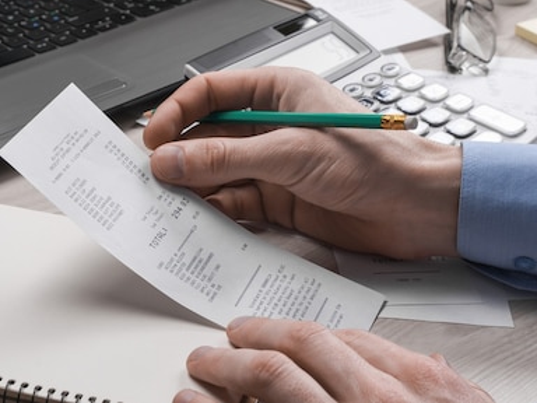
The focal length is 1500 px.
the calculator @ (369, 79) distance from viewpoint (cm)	87.0
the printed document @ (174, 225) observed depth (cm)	73.3
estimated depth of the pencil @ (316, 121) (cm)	74.5
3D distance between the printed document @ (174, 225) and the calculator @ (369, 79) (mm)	192
